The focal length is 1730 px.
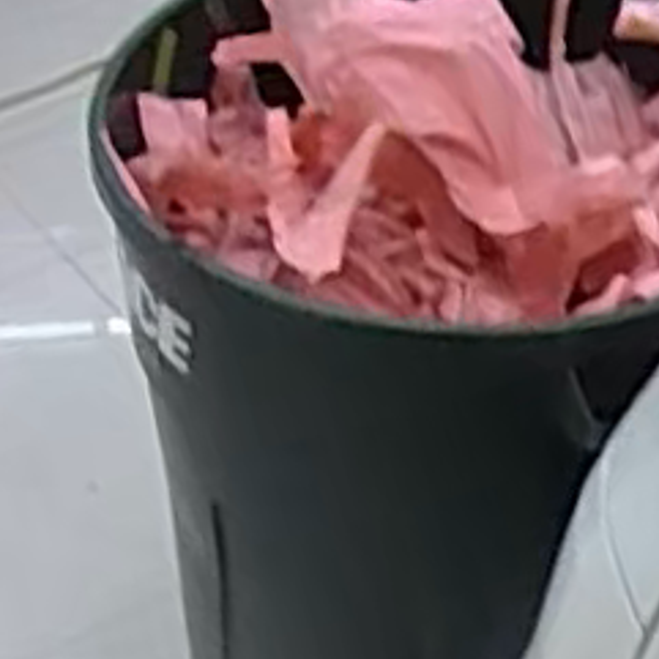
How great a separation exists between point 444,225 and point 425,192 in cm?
3.1

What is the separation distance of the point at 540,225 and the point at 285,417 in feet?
0.768

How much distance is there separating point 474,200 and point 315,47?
0.171m

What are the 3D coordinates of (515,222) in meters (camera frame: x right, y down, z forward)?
(0.136, -0.078, 1.280)

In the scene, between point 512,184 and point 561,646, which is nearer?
point 561,646

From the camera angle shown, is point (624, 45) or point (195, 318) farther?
point (624, 45)

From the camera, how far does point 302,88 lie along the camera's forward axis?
1348 millimetres

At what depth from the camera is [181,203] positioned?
134.2cm

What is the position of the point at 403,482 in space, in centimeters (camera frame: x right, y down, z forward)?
(5.5, 11.4, 129.3)

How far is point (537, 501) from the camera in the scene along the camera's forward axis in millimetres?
1275

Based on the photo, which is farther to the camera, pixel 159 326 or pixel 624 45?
pixel 624 45

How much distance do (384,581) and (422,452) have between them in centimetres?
17.3

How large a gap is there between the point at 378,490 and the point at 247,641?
0.931ft

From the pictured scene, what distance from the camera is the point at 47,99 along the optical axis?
254.1 cm

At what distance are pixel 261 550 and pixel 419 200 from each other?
0.328 m

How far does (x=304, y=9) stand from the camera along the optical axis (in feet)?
4.747

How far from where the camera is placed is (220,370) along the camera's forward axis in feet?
4.134

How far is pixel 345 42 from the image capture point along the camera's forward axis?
4.259 ft

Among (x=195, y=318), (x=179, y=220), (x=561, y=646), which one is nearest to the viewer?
(x=561, y=646)

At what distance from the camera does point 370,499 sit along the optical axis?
132.4cm

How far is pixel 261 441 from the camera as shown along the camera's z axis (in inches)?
51.58

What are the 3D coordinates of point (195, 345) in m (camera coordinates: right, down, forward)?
(-0.096, 0.012, 1.238)

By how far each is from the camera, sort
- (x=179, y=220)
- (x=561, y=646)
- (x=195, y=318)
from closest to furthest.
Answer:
(x=561, y=646) → (x=195, y=318) → (x=179, y=220)
